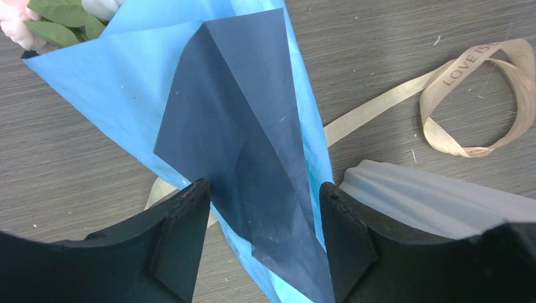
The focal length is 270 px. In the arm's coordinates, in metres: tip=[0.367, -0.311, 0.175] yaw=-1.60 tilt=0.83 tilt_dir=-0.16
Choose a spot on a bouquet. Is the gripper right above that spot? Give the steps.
Bouquet: pixel (205, 75)
Going straight down, the gripper lands at: (263, 185)
Gap right in the image ≈ -0.032 m
Gap up in the image ≈ 0.062 m
Image right, in the arm's axes = (cos(yaw), sin(yaw)) = (cos(-1.60), sin(-1.60)) = (-0.029, -1.000)
Image up, in the arm's axes = (-sin(yaw), cos(yaw)) = (1.000, -0.029)
Move = gap right × image right + gap up × image up = -0.032 × (-0.029, -1.000) + 0.062 × (1.000, -0.029) = (0.063, 0.030) m
Goal = tip + move = (0.367, -0.311) + (0.063, 0.030) = (0.430, -0.281) m
Distance to move = √(0.063² + 0.030²) = 0.070 m
Lined up (within 0.02 m)? 0.070 ≥ 0.02, so no
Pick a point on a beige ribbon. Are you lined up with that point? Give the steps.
Beige ribbon: pixel (438, 82)
Going straight down, the gripper lands at: (263, 185)
Gap right in the image ≈ 0.219 m
Gap up in the image ≈ 0.091 m
Image right, in the arm's axes = (cos(yaw), sin(yaw)) = (cos(-1.60), sin(-1.60)) = (-0.029, -1.000)
Image up, in the arm's axes = (-sin(yaw), cos(yaw)) = (1.000, -0.029)
Move = gap right × image right + gap up × image up = 0.219 × (-0.029, -1.000) + 0.091 × (1.000, -0.029) = (0.085, -0.222) m
Goal = tip + move = (0.367, -0.311) + (0.085, -0.222) = (0.452, -0.533) m
Distance to move = √(0.085² + (-0.222)²) = 0.238 m
Lined up (within 0.02 m)? 0.238 ≥ 0.02, so no
